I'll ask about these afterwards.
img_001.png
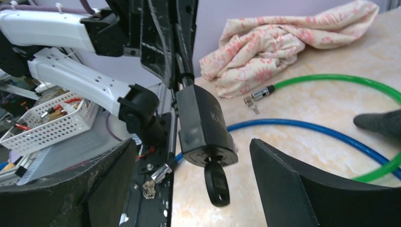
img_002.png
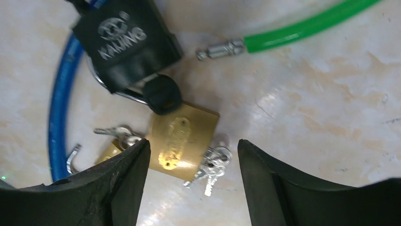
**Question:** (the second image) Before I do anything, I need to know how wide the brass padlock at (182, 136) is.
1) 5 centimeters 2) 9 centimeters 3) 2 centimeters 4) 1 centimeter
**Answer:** 1)

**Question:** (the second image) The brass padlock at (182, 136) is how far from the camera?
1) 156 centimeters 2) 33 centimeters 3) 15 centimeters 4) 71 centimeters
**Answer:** 3)

